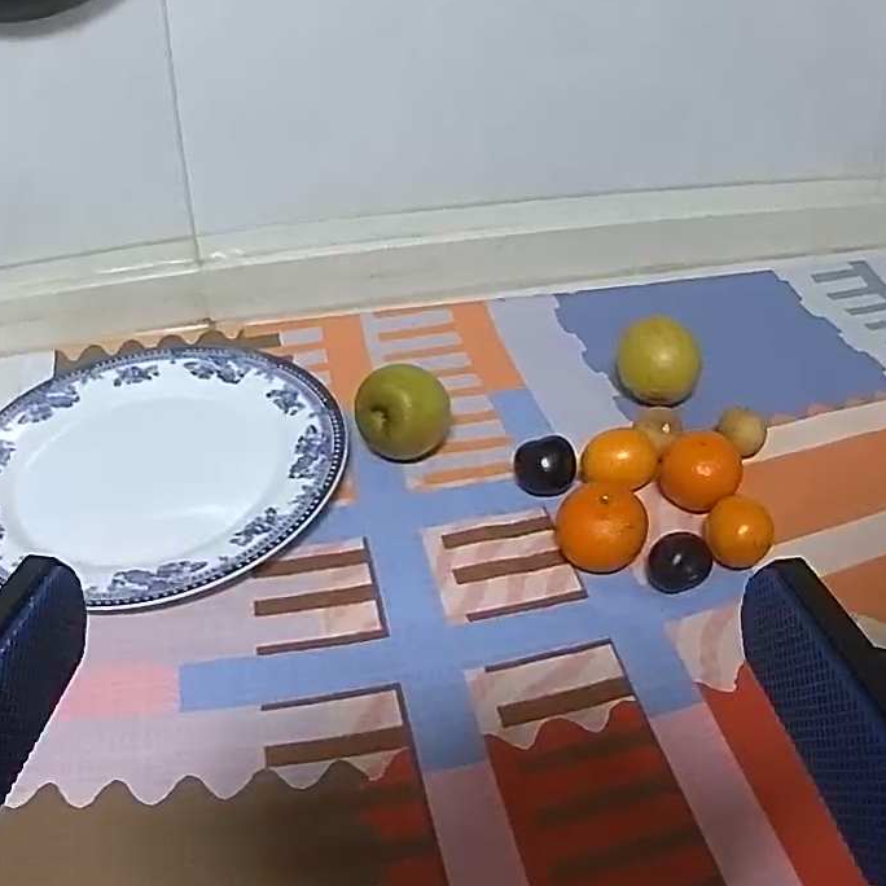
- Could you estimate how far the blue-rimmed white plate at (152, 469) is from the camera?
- 405 mm.
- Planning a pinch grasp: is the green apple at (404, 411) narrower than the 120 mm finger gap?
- Yes.
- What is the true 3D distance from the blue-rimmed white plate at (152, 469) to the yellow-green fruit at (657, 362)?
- 279 mm.
